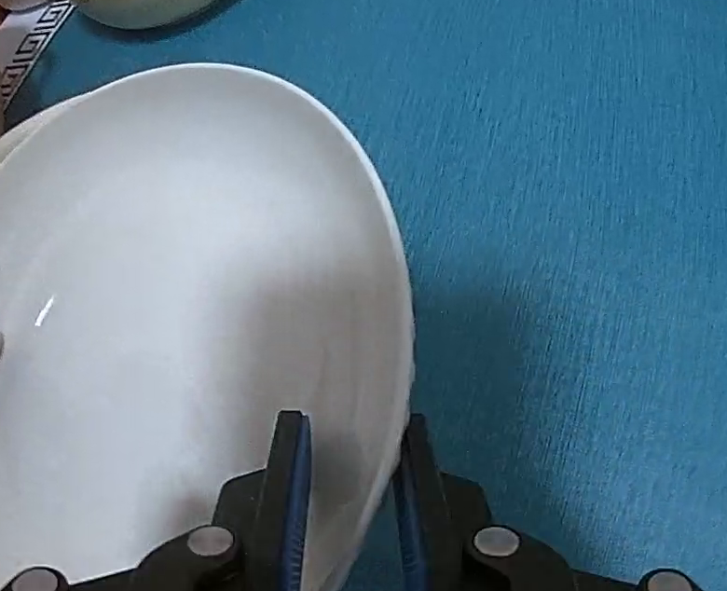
Operator: Pick the nearer of the point at [119, 488] and the point at [32, 110].
Robot: point at [119, 488]
Operator: Can you measure the point at [85, 325] to the point at [170, 229]? [millimeters] A rough figure will do. Number only.
Robot: 41
Operator: the point at [193, 352] vs the point at [440, 11], which is further away
Robot: point at [440, 11]
Operator: For this image, determine the depth of the point at [620, 370]. [millimeters] A rough figure will do. Number only.
Robot: 152
Operator: how far away is the point at [170, 229] from the camera in this shot
[millimeters] A rough figure will do. Number only.
Robot: 163
Operator: How far apart, point to point, are the point at [193, 352] and the point at [32, 110]? [millimeters] A rough figure will do. Number only.
Robot: 159
Operator: From this vantage point, how far off is the point at [85, 325]? [millimeters] A rough figure will do. Number only.
Robot: 164
